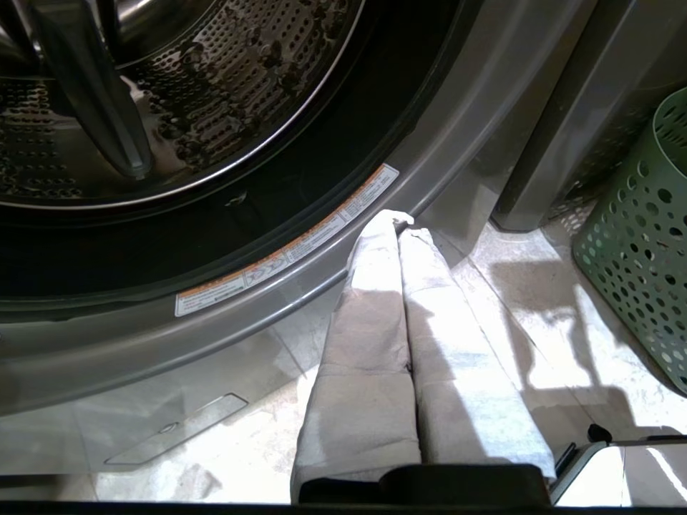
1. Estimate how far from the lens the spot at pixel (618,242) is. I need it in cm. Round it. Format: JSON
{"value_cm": 65}
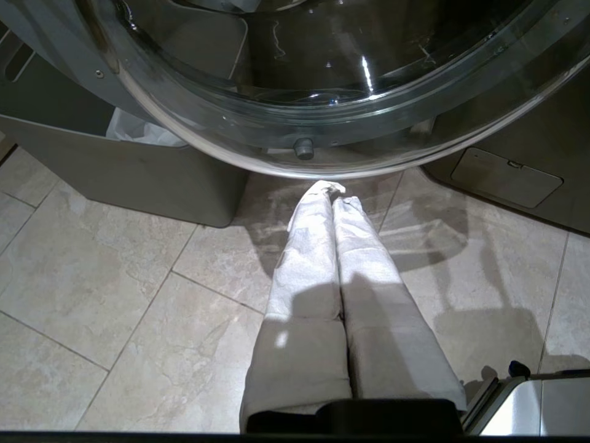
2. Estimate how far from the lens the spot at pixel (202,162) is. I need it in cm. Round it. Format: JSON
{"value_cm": 60}
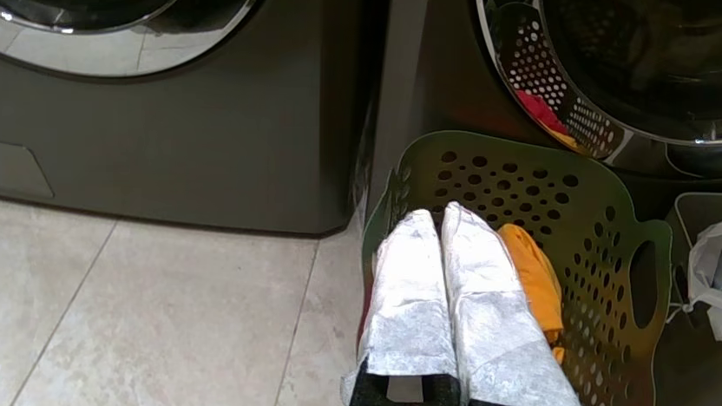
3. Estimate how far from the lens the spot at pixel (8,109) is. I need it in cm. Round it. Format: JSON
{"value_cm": 79}
